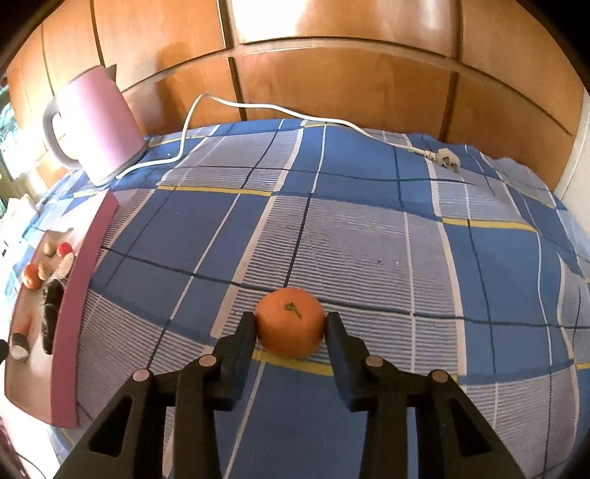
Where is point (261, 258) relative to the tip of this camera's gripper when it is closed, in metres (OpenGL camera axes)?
(-0.024, 0.035, -0.050)

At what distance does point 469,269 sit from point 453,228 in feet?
0.16

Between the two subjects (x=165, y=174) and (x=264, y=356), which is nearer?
(x=264, y=356)

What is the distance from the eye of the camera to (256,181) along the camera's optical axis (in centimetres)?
24.5

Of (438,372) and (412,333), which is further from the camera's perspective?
(412,333)

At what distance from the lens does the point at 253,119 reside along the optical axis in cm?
38.4

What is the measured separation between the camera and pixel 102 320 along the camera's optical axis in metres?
0.15

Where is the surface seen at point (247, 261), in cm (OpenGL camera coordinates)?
(-3.4, -0.4, -17.9)

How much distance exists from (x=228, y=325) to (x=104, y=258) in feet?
0.57

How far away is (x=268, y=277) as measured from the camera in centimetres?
16.9

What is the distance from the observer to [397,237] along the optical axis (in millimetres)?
182

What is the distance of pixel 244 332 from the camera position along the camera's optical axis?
0.10 m

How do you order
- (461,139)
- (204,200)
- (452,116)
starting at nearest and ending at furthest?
(204,200), (452,116), (461,139)

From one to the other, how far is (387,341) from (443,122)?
396 millimetres

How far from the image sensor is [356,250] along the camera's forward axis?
17.7cm

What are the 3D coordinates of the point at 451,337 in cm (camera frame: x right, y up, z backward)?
(11.3, -5.7, -12.3)

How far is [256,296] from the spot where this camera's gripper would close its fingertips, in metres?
0.04

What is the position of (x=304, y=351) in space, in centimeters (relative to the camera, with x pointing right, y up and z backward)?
(0.7, -4.9, -11.2)

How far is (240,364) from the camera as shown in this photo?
77 millimetres

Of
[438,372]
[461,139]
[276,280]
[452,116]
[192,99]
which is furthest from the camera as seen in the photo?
[192,99]

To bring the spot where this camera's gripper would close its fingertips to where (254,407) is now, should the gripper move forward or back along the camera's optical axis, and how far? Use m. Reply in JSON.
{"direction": "back", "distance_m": 0.019}

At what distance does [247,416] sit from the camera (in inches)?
4.20

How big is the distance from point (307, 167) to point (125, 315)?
0.25m

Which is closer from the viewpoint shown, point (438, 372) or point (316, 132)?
point (438, 372)

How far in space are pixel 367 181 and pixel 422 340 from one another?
17.5cm

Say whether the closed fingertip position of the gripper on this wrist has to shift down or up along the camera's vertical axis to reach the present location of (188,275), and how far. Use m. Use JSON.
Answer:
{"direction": "up", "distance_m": 0.021}

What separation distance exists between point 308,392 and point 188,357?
0.08 m
